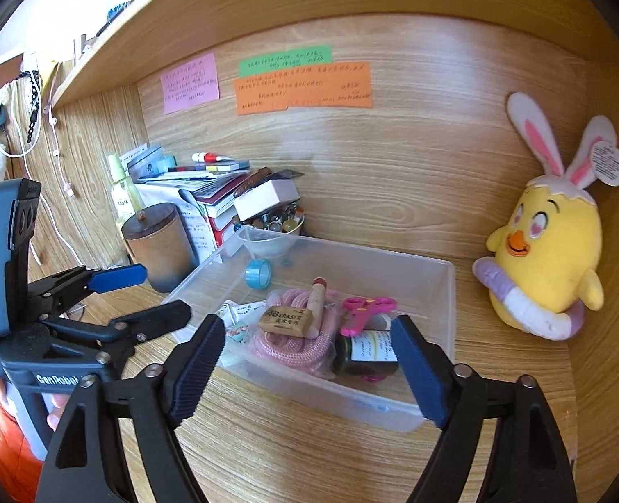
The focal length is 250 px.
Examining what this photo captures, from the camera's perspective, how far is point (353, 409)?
162 mm

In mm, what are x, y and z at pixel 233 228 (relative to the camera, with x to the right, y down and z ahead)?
(-113, -34, 364)

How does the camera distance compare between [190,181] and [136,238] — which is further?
[190,181]

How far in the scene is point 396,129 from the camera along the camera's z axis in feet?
0.935

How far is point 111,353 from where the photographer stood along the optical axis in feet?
0.268

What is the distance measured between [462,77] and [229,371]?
427 millimetres

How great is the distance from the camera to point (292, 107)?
31.6 centimetres

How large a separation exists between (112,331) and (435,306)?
0.933ft

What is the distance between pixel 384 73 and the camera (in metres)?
0.246

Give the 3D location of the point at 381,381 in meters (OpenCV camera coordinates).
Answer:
(0.070, 0.124, 0.212)

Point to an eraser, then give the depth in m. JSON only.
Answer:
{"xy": [285, 320], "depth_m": 0.197}

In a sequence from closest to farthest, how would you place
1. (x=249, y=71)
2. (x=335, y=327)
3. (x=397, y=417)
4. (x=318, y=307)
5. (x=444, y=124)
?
1. (x=397, y=417)
2. (x=335, y=327)
3. (x=318, y=307)
4. (x=444, y=124)
5. (x=249, y=71)

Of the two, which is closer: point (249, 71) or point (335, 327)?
point (335, 327)

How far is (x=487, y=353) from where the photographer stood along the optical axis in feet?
0.691

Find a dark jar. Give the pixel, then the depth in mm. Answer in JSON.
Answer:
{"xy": [367, 351], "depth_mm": 178}

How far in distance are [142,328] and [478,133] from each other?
0.379m

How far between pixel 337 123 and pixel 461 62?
0.190 metres

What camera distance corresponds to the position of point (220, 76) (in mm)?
313

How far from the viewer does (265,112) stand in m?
0.335
